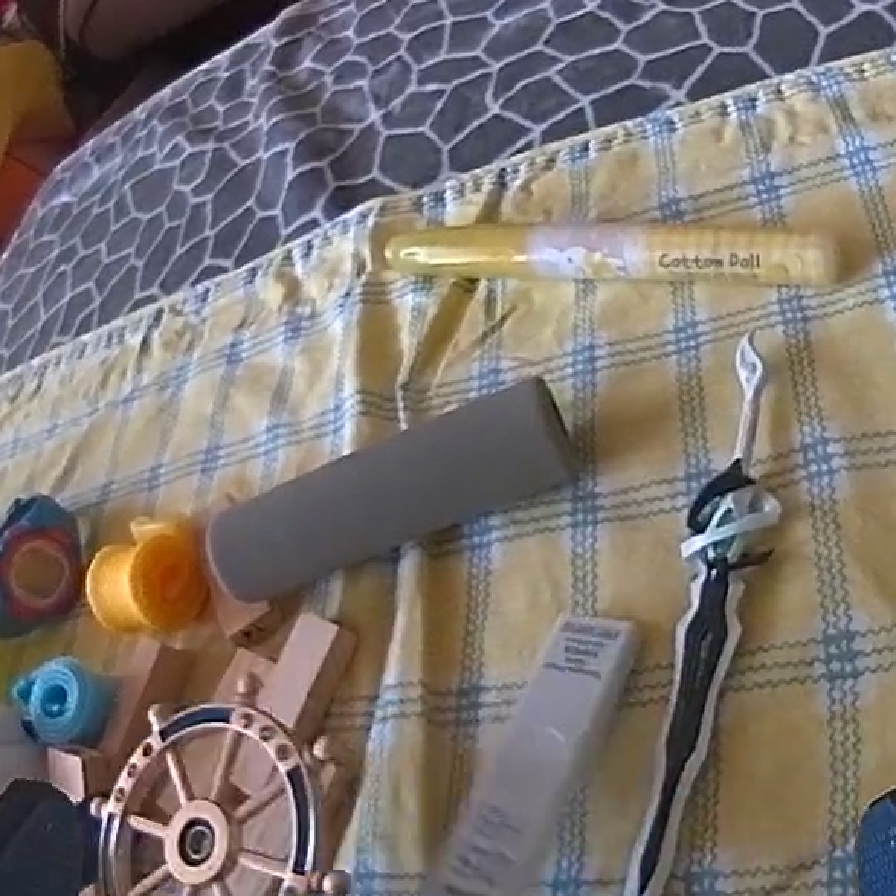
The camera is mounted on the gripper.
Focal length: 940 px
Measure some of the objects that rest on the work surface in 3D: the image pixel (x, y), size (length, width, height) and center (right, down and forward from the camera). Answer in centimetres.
- gray cylinder: [510, 446], [9.9, 2.1, 3.0], [-1.3, 1.6, 24.2] cm
- yellow tube: [580, 252], [14.5, 1.3, 1.5], [3.9, -5.4, 26.6] cm

